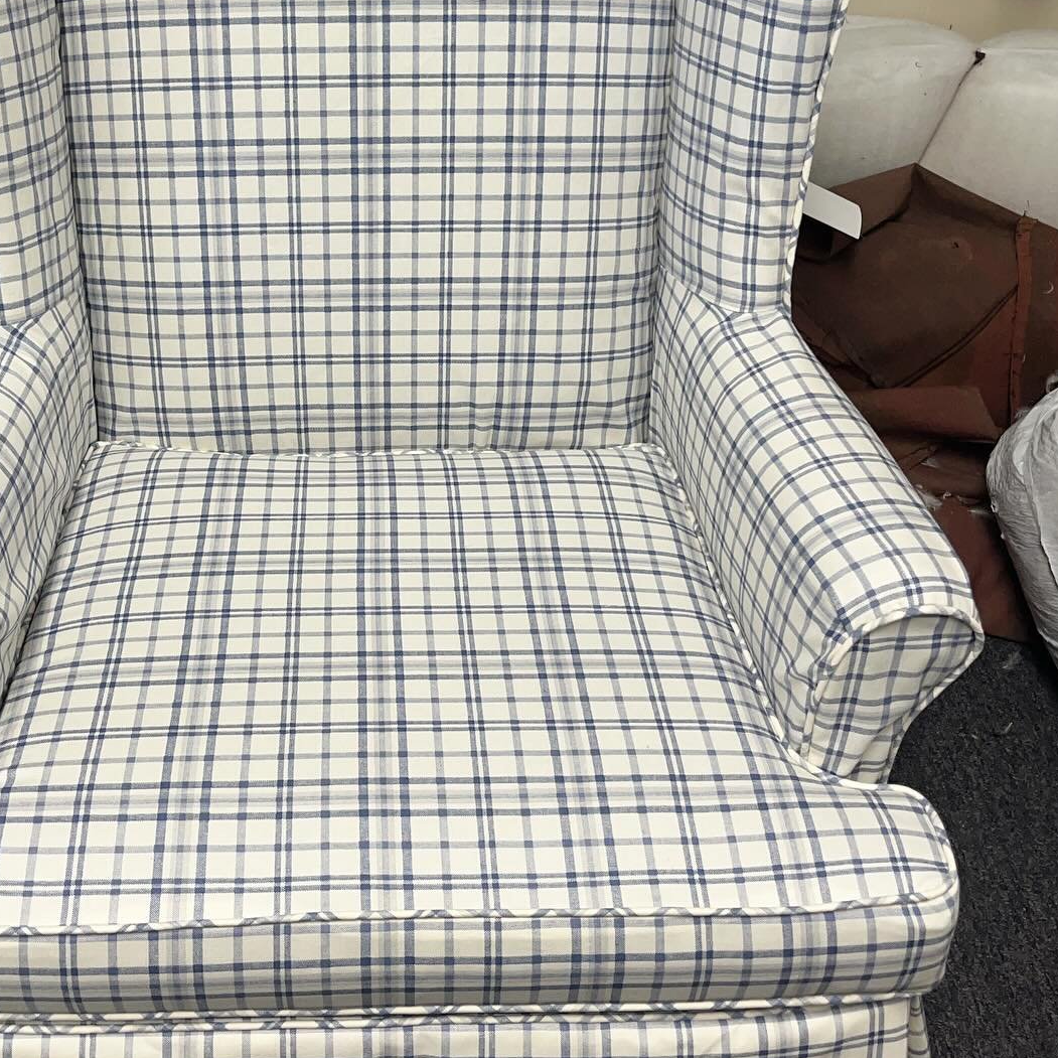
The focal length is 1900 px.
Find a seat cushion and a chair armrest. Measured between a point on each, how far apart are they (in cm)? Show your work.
Seat cushion: at (376, 761), depth ≈ 110.1 cm
Chair armrest: at (807, 535), depth ≈ 112.4 cm
Gap in the image plane ≈ 28.5 cm
Depth gap = 112.4 - 110.1 = 2.3 cm
Straight-line distance = sqrt(gap in the image plane^2 + depth gap^2) = sqrt(28.5^2 + 2.3^2) = 28.6 cm
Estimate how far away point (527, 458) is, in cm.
138.0
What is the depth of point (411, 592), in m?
1.227
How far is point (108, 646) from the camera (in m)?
1.180
